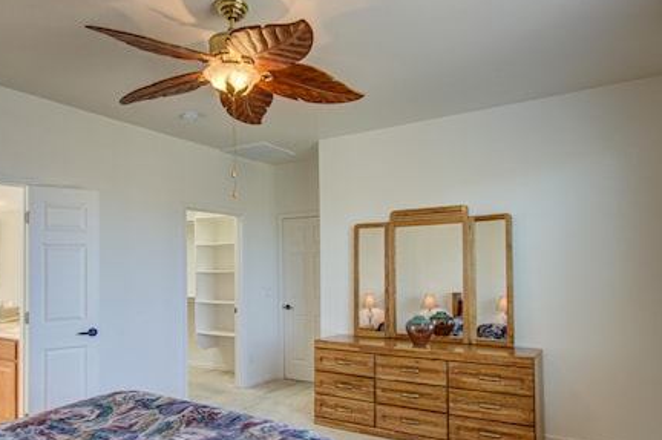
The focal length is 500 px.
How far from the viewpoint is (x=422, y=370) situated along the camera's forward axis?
12.8 ft

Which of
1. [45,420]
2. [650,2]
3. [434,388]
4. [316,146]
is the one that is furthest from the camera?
[316,146]

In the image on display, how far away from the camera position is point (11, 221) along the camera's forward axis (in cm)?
486

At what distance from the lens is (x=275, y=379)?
598 cm

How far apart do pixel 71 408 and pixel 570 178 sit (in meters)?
3.70

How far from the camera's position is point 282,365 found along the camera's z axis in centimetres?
607

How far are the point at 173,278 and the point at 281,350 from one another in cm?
198

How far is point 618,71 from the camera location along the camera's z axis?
355 centimetres

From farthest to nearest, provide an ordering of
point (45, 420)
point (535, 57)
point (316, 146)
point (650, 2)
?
point (316, 146) > point (535, 57) > point (650, 2) > point (45, 420)

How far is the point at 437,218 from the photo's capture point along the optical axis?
4.36m

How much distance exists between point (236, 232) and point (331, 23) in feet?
11.2

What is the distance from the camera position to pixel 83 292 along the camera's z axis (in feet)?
12.2

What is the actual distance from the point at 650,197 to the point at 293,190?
356 centimetres

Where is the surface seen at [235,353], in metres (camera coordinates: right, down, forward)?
(-1.16, 1.61, 5.88)

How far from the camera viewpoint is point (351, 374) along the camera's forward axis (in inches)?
165

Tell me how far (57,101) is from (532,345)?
13.5ft

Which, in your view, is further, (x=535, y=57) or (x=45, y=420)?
(x=535, y=57)

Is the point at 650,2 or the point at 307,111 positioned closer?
the point at 650,2

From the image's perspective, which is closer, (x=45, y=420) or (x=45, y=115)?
(x=45, y=420)

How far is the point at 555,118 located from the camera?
4.01 m

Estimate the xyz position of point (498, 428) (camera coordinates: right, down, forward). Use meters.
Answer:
(1.18, 1.48, 3.58)

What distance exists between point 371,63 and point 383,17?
57cm

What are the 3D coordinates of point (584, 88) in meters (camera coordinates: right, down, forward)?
(1.87, -0.97, 3.86)
